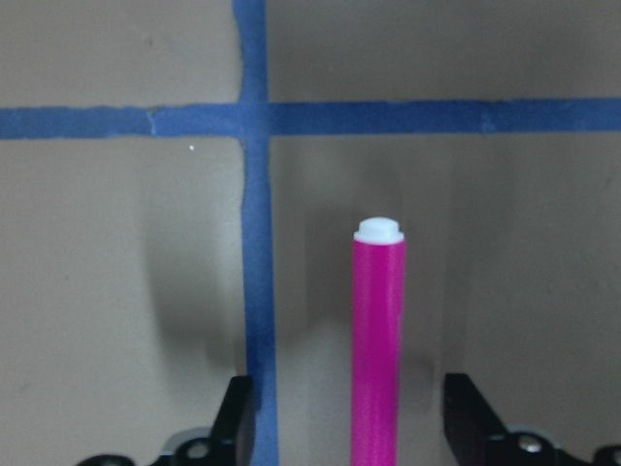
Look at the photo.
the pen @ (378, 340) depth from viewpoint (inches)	5.6
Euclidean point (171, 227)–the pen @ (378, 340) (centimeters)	7.6
